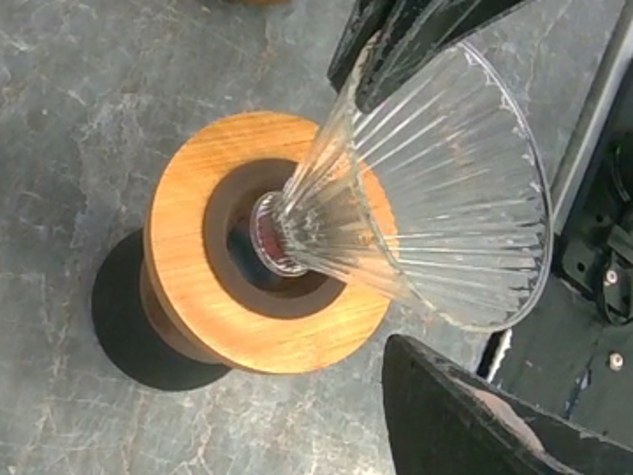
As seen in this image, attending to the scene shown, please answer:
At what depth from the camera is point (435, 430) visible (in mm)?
119

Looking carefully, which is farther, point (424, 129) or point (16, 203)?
point (16, 203)

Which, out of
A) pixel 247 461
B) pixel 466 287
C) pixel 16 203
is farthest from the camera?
pixel 247 461

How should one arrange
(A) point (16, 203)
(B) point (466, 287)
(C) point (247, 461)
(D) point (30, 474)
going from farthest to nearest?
(C) point (247, 461), (A) point (16, 203), (D) point (30, 474), (B) point (466, 287)

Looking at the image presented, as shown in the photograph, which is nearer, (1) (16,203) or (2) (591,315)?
(1) (16,203)

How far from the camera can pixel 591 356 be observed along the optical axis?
1.723 feet

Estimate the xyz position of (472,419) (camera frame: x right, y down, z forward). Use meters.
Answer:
(0.020, 0.024, 0.105)

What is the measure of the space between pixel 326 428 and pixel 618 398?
0.208m

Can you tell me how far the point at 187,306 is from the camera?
0.264 meters

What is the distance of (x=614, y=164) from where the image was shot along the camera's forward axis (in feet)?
1.822

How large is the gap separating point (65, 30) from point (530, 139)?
275 millimetres

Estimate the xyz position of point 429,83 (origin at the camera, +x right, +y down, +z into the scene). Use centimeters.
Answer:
(3.6, -5.1, 26.2)

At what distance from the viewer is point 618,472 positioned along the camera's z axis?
0.087 meters

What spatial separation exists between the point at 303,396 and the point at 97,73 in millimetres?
217

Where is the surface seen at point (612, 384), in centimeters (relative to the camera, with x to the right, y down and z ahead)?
(18.7, 9.6, 52.7)

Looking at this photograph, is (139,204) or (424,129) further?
(139,204)

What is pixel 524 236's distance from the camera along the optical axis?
0.860ft

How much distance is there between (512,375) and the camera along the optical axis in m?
0.498

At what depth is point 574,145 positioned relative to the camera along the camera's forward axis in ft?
1.860

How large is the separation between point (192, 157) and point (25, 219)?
153 mm

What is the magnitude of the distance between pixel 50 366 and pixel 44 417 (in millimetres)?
26

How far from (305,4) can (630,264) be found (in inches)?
10.82

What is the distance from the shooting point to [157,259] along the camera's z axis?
263 mm
